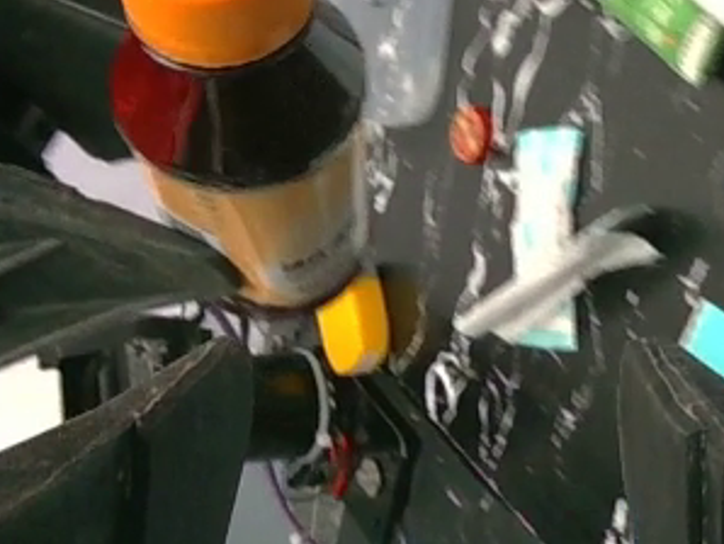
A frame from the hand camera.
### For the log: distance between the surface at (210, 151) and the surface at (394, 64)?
0.362 metres

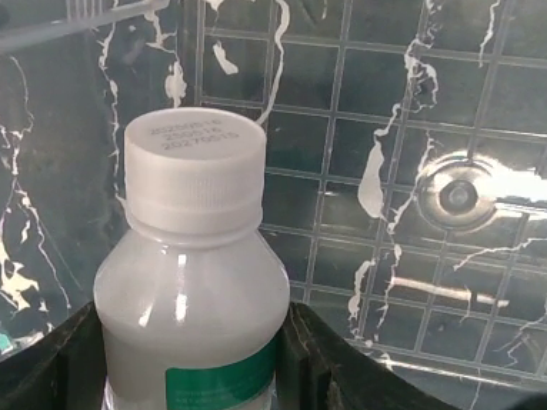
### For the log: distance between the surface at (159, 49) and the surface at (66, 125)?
0.047 metres

